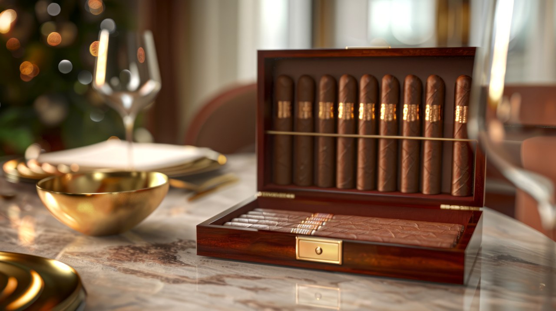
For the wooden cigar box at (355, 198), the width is 30 centimeters.
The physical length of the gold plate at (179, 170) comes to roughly 31 centimeters.
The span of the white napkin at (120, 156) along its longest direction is 25 centimeters.
